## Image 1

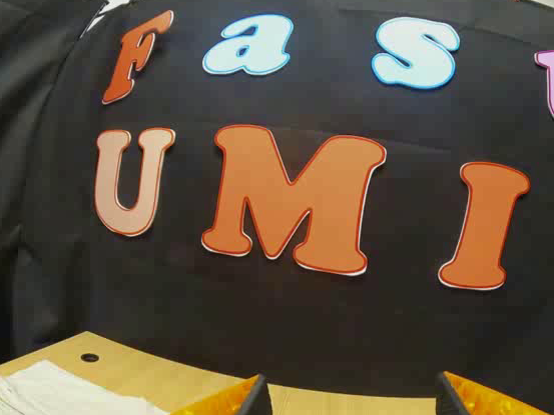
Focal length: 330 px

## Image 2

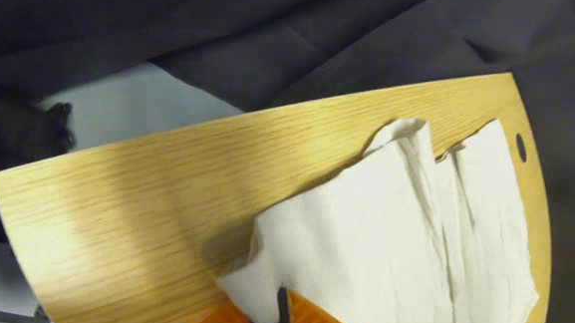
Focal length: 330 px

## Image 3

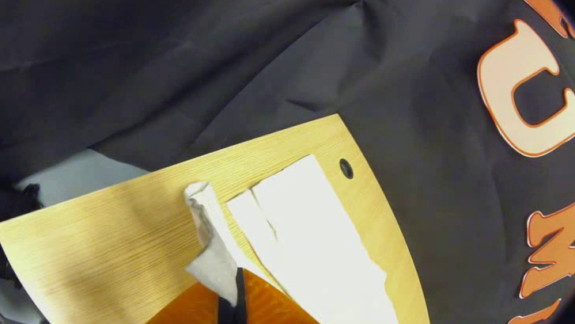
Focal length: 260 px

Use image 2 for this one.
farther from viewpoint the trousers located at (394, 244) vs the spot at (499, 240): spot at (499, 240)
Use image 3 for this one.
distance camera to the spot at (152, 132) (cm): 71.7
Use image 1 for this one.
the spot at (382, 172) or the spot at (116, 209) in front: spot at (382, 172)
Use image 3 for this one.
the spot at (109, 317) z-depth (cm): 15.5
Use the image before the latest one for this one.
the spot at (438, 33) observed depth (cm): 46.4
